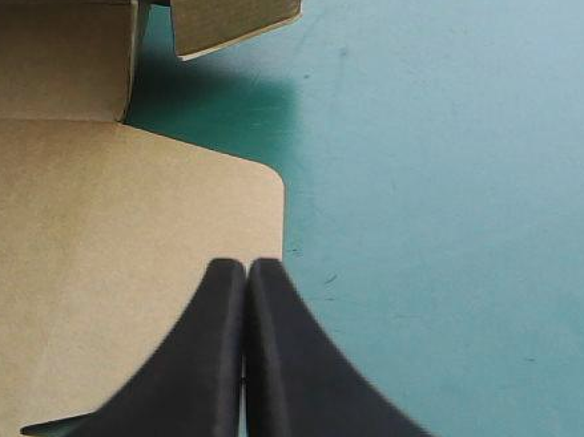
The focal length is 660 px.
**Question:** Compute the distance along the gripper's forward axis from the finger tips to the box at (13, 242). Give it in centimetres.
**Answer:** Roughly 17.9 centimetres

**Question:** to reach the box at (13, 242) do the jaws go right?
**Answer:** No

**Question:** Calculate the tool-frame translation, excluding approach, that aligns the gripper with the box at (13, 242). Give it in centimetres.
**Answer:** Left by 11.1 centimetres; down by 9.1 centimetres

